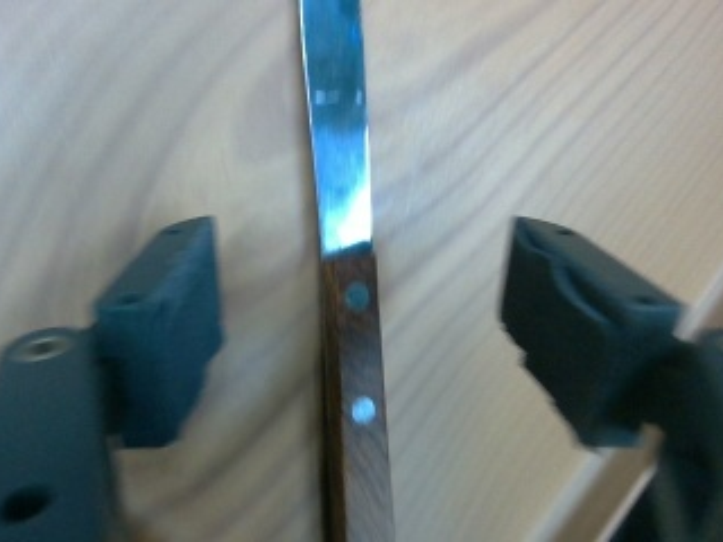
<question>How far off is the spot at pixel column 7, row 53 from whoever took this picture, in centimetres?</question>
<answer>9.5 centimetres</answer>
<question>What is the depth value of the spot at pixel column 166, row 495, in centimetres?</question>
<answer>11.0 centimetres</answer>
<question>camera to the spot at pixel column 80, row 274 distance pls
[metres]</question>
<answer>0.102 metres</answer>
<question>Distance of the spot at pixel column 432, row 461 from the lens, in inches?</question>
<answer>5.4 inches</answer>
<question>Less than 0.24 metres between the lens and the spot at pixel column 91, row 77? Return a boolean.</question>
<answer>true</answer>
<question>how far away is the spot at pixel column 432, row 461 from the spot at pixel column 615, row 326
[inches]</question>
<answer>3.1 inches</answer>
